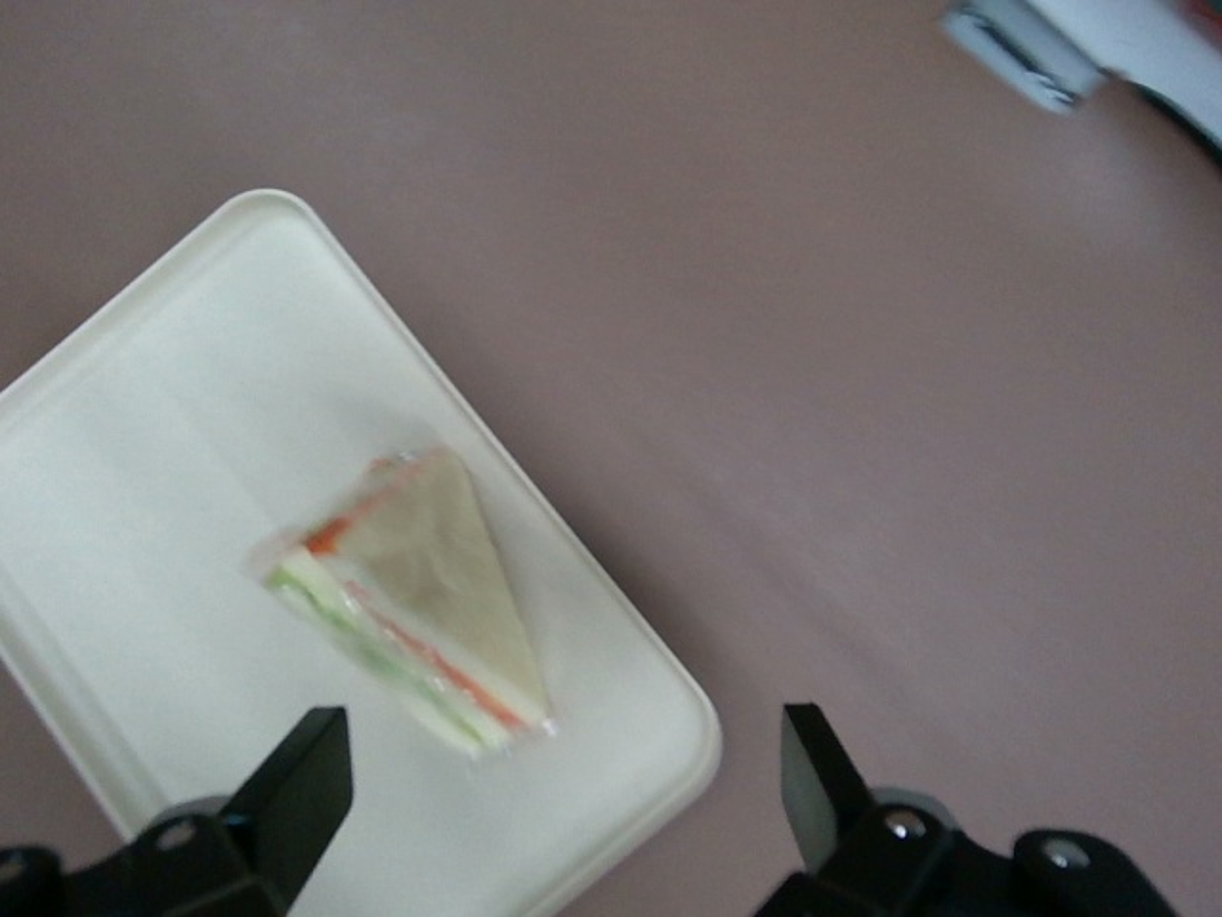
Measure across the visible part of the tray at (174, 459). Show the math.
Physical size ≈ 27.3 cm
Opposite edges: (96, 798), (512, 459)
Apparent size = √((512 − 96)² + (798 − 459)²) = 537 px
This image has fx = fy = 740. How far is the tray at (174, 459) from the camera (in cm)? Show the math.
Distance = focal length × physical size / apparent size = 740 × 27.3 / 537 = 37.6 cm
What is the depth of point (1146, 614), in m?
0.345
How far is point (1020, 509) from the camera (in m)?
0.353
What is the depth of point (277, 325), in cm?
38.7
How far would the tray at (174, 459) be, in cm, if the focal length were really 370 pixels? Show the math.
Distance = focal length × physical size / apparent size = 370 × 27.3 / 537 = 18.8 cm
